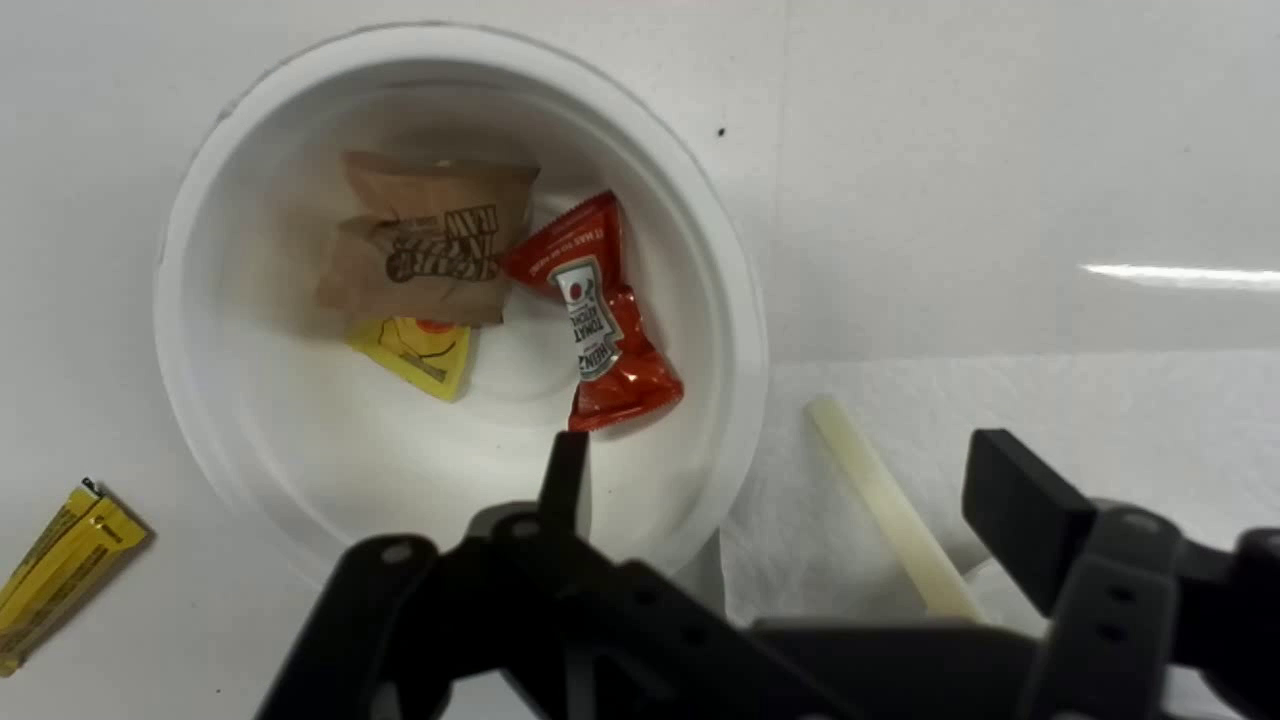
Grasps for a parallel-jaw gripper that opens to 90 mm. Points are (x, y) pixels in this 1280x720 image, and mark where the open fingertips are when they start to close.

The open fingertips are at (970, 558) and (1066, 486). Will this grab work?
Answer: No

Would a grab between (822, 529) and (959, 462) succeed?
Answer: Yes

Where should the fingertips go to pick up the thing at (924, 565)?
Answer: [[835, 518], [929, 460]]

